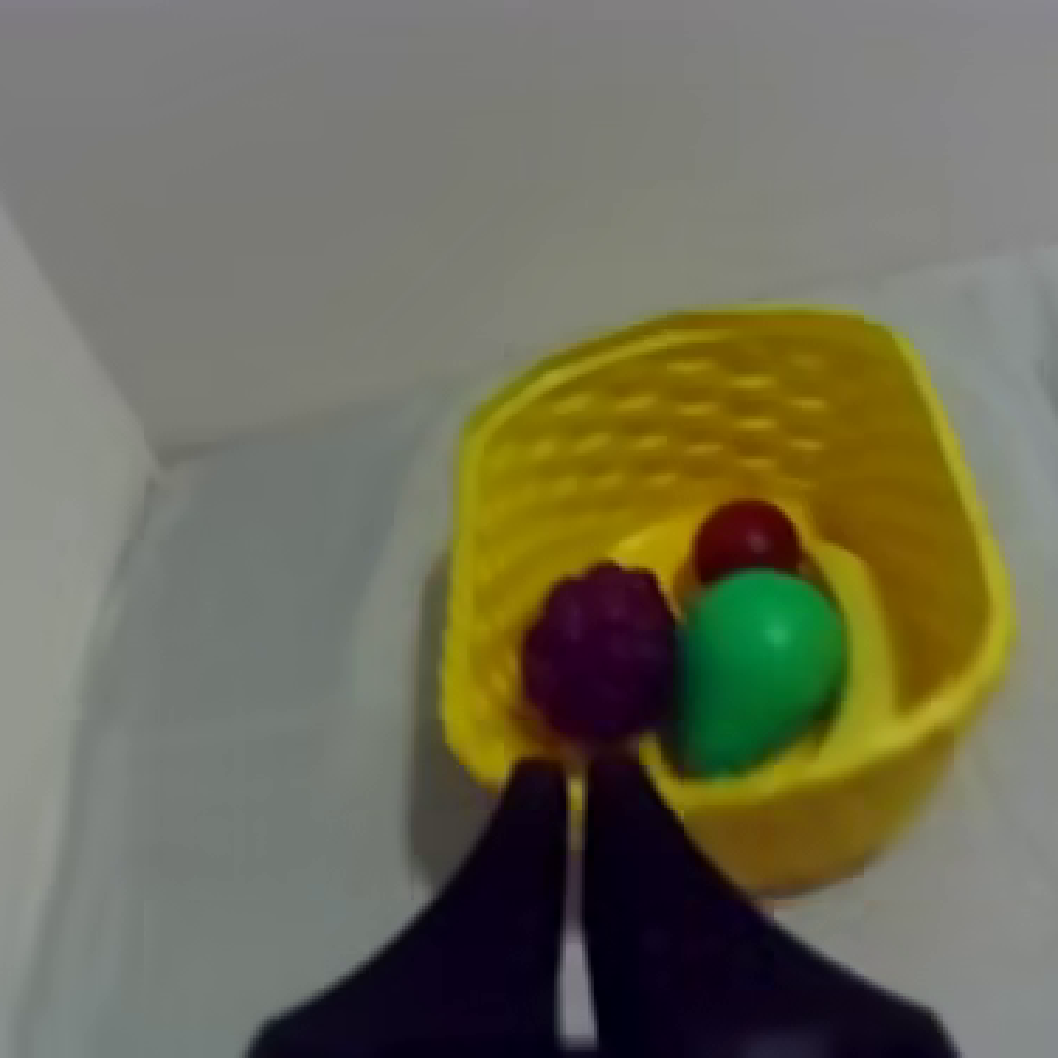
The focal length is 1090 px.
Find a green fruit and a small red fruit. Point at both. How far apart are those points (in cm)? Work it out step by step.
Green fruit: pixel (761, 637), depth ≈ 39.4 cm
Small red fruit: pixel (749, 533), depth ≈ 46.0 cm
Gap in the image plane ≈ 3.9 cm
Depth gap = 46.0 - 39.4 = 6.6 cm
Total distance = √(gap in the image plane² + depth gap²) = √(3.9² + 6.6²) = 7.7 cm
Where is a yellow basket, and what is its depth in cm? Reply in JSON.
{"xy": [735, 400], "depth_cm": 47.9}
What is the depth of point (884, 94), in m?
0.535
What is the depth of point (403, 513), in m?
0.594
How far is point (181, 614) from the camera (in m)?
0.594
